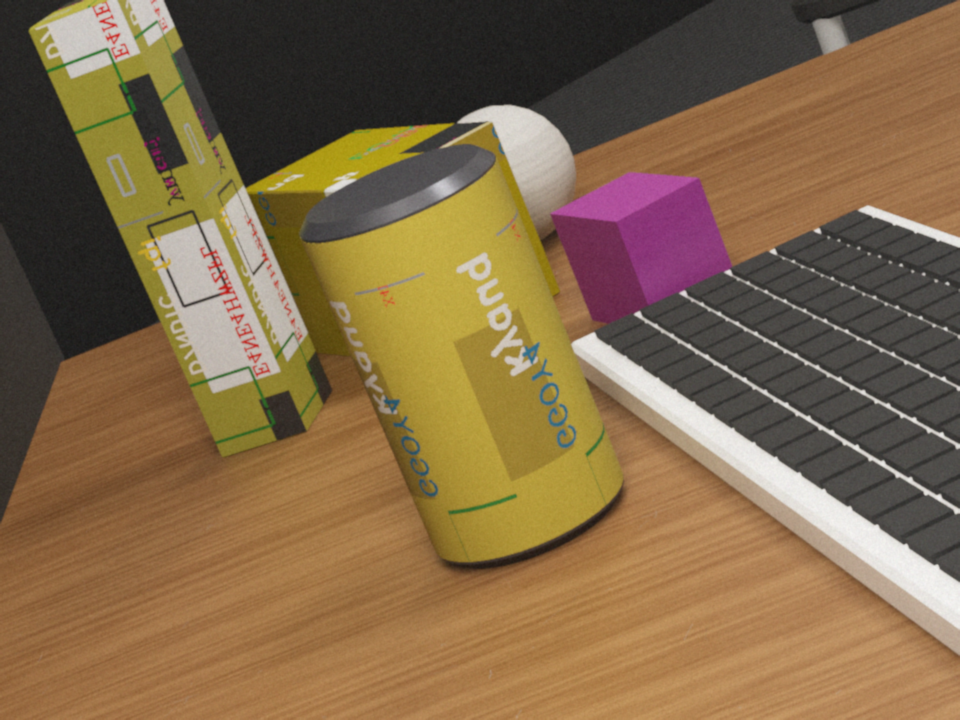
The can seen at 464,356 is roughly 6.5 centimeters across.
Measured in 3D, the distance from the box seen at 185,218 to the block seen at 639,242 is 18.2 centimeters.
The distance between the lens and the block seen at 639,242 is 90.0 centimeters.
